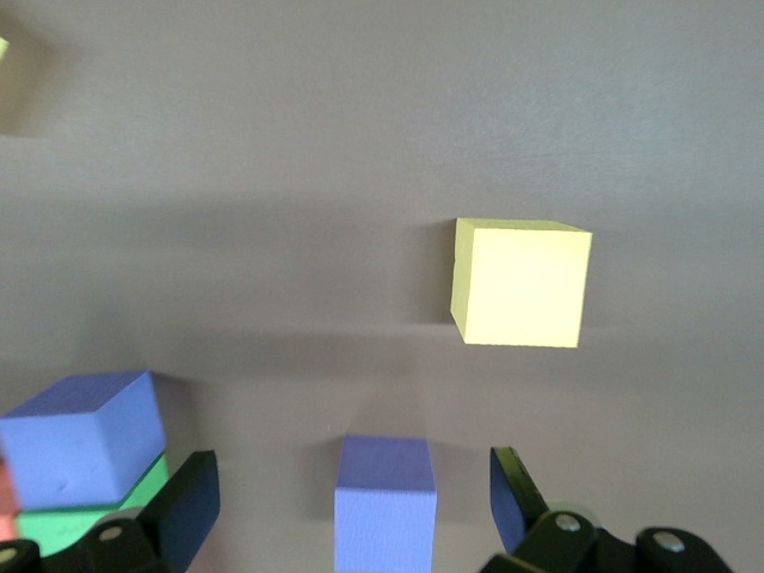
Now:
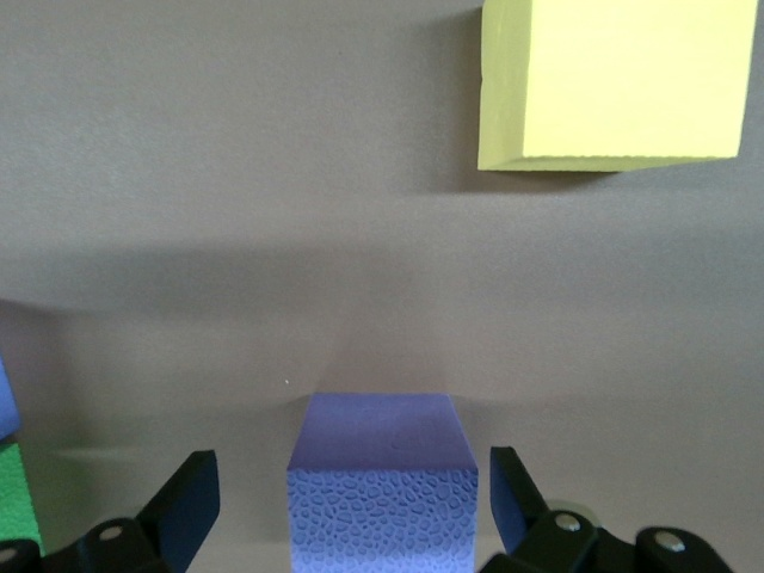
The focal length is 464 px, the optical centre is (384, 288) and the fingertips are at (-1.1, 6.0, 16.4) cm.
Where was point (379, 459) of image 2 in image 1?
[384, 489]
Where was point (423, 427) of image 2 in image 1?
[410, 463]
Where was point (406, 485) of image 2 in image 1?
[398, 506]
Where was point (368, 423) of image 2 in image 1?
[378, 458]
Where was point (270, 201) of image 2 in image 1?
[322, 320]
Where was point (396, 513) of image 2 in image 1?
[393, 522]
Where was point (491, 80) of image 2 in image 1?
[457, 271]
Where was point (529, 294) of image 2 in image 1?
[477, 380]
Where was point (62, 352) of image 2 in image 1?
[193, 404]
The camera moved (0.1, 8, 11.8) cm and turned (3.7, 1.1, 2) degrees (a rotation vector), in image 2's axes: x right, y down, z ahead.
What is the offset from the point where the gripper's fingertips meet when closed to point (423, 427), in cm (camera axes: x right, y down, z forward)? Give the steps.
Match in image 1: (410, 463)
Lens distortion: small
Corrected for the turn = (410, 463) rotated by (-3.7, -1.1, -2) degrees = (408, 497)
Disparity in y = 497 - 427 = 70 px
Pixels from centre = 497 - 288 = 209 px
Depth = (focal length * move down - pixels from centre * move ahead) / disparity = (464 * 8 - 209 * 11.8) / 70 = (3712 - 2466.2) / 70 = 1245.8 / 70 = 17.8 cm
Right of the camera = (x - centre x) * depth / focal length = (423 - 384) * 17.8 / 464 = 1.5 cm
Down from the camera = (y - centre y) * depth / focal length = (427 - 288) * 17.8 / 464 = 5.3 cm
From the fingertips = (right, down, depth) - fingertips = (1.5, 5.3, 17.8) - (-1.1, 6.0, 16.4) = (2.6, -0.7, 1.4) cm
Between the fingers? maybe
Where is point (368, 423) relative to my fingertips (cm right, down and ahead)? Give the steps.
Match in image 1: (378, 458)
Lens distortion: small
Corrected for the turn = (378, 458) rotated by (-3.7, -1.1, -2) degrees = (375, 493)
Disparity in y = 493 - 423 = 70 px
Pixels from centre = 493 - 288 = 205 px
Depth = (focal length * move down - pixels from centre * move ahead) / disparity = (464 * 8 - 205 * 11.8) / 70 = (3712 - 2419) / 70 = 1293 / 70 = 18.5 cm
Right of the camera = (x - centre x) * depth / focal length = (368 - 384) * 18.5 / 464 = -0.6 cm
Down from the camera = (y - centre y) * depth / focal length = (423 - 288) * 18.5 / 464 = 5.4 cm
From the fingertips = (right, down, depth) - fingertips = (-0.6, 5.4, 18.5) - (-1.1, 6.0, 16.4) = (0.5, -0.6, 2.1) cm
Between the fingers? no
